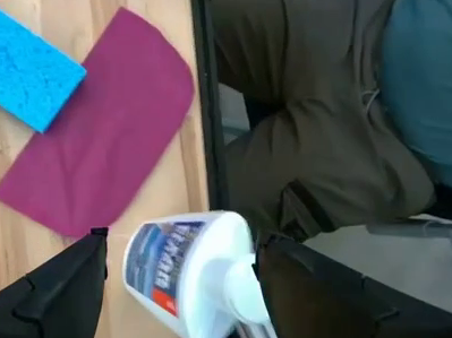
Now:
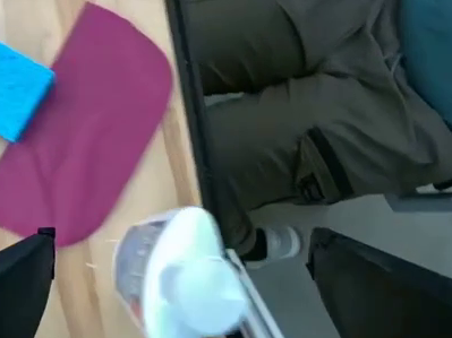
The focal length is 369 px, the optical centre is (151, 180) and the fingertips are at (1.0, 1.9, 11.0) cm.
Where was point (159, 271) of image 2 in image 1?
[198, 267]
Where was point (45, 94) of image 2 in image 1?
[75, 90]
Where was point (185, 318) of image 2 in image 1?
[229, 307]
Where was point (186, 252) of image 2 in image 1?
[225, 251]
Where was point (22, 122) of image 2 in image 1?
[52, 115]
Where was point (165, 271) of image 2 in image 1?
[204, 267]
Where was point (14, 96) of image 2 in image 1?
[46, 89]
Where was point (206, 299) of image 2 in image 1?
[254, 292]
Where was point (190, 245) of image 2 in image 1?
[230, 246]
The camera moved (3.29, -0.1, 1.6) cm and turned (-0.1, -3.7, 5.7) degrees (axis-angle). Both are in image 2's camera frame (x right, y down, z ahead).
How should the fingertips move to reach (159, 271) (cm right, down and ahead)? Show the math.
In image 1: (198, 267)
Lens distortion: small
Corrected for the turn = (198, 267) rotated by (0.1, 3.7, -5.7) degrees = (231, 261)
Shift in x = 231 − 159 = 72 px
Pixels from centre = 231 − 151 = 80 px
Depth = (focal length × move right − pixels from centre × move ahead) / shift = (369 × 3.29 − 80 × 1.6) / 72 = (1214.01 − 128) / 72 = 1086.01 / 72 = 15.1 cm
Right of the camera = (x − centre x) × depth / focal length = (159 − 151) × 15.1 / 369 = 0.3 cm
Down from the camera = (y − centre y) × depth / focal length = (271 − 180) × 15.1 / 369 = 3.7 cm
From the fingertips = (right, down, depth) − fingertips = (0.3, 3.7, 15.1) − (1.0, 1.9, 11.0) = (-0.7, 1.8, 4.1) cm
Between the fingers? no
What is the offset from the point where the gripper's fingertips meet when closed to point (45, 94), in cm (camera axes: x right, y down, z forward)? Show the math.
In image 1: (75, 90)
Lens distortion: small
Corrected for the turn = (75, 90) rotated by (0.1, 3.7, -5.7) degrees = (91, 97)
Shift in x = 91 − 45 = 46 px
Pixels from centre = 91 − 151 = -60 px
Depth = (focal length × move right − pixels from centre × move ahead) / shift = (369 × 3.29 − (-60) × 1.6) / 46 = (1214.01 − (-96)) / 46 = 1310.01 / 46 = 28.5 cm
Right of the camera = (x − centre x) × depth / focal length = (45 − 151) × 28.5 / 369 = -8.2 cm
Down from the camera = (y − centre y) × depth / focal length = (94 − 180) × 28.5 / 369 = -6.6 cm
From the fingertips = (right, down, depth) − fingertips = (-8.2, -6.6, 28.5) − (1.0, 1.9, 11.0) = (-9.2, -8.5, 17.5) cm
Between the fingers? no
